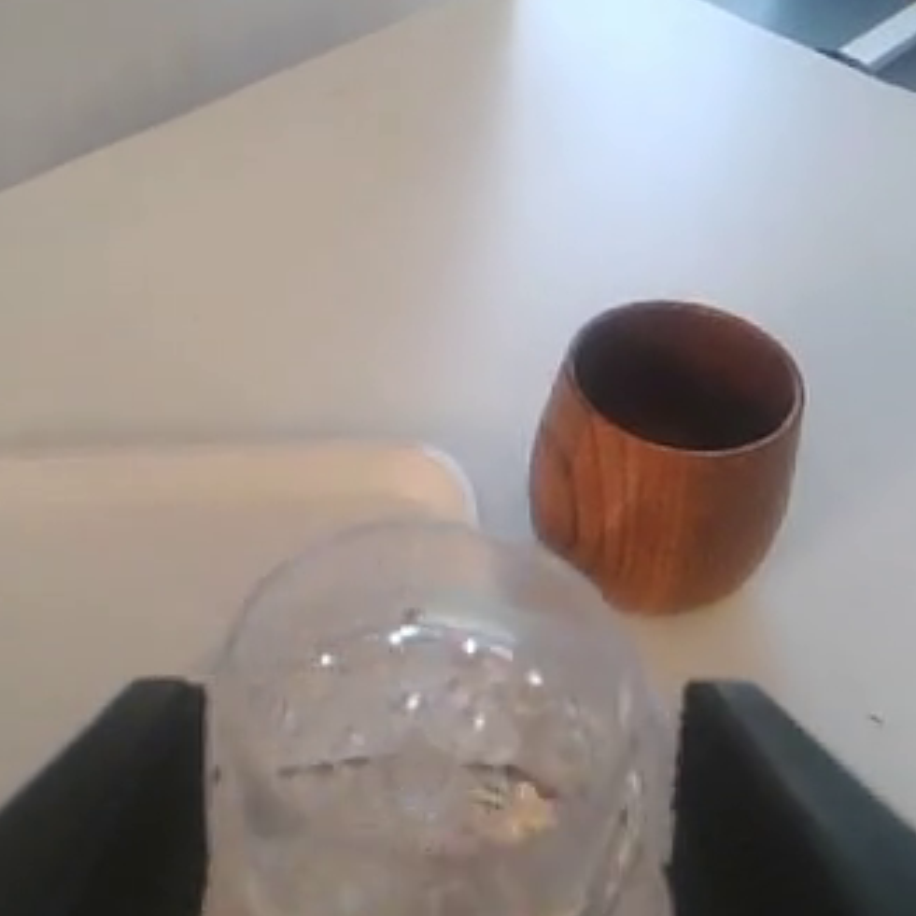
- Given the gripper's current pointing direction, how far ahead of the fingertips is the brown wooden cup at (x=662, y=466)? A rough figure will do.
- ~23 cm
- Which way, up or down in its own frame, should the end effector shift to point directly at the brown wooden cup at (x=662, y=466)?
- Down
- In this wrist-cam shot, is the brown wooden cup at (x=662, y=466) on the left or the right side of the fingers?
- Right
